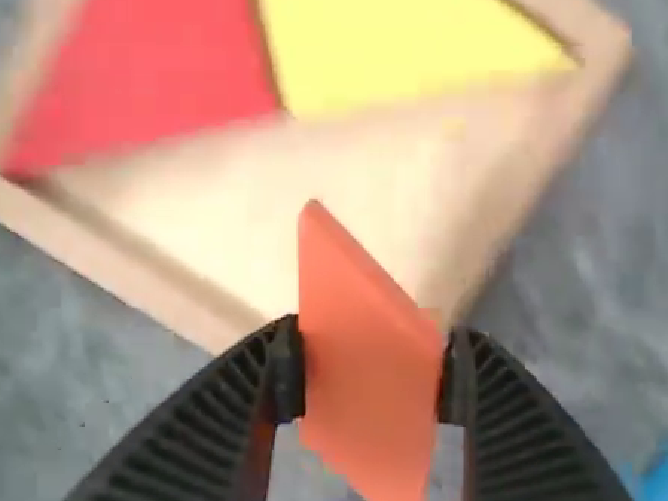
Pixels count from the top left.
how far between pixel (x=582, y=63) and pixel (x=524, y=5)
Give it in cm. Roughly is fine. Approx. 2 cm.
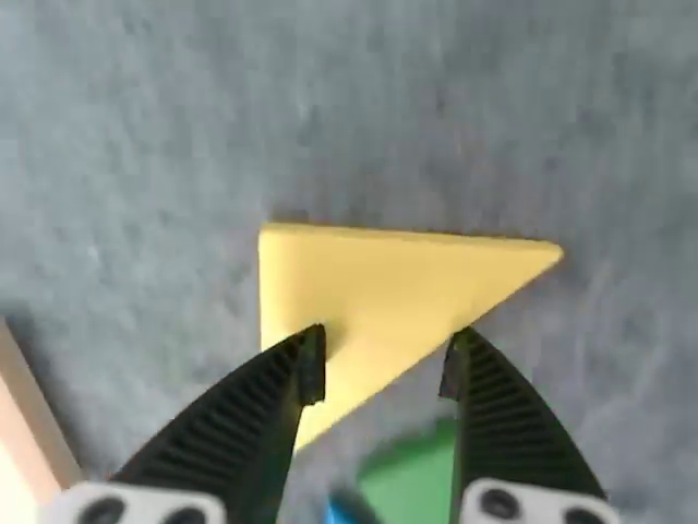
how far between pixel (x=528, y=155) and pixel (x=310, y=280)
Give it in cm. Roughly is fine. Approx. 6 cm.
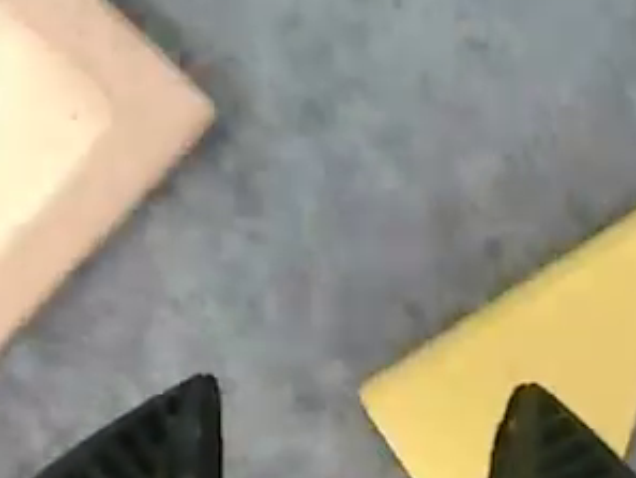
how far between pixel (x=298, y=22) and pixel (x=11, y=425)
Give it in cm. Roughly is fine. Approx. 9 cm.
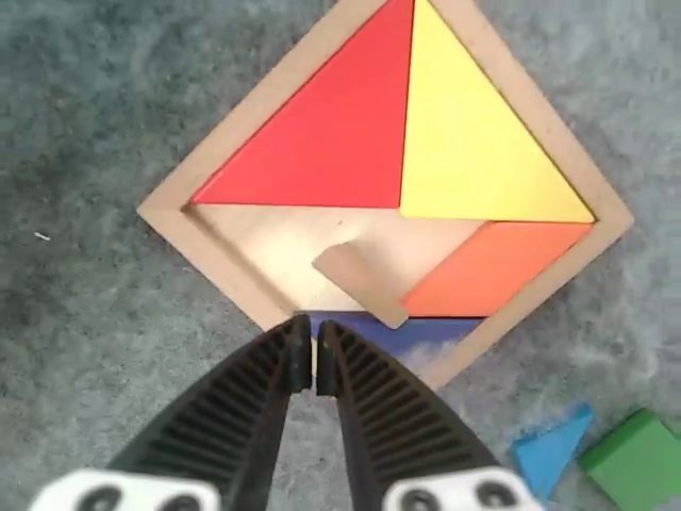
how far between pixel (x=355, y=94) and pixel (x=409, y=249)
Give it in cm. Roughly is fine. Approx. 6 cm.
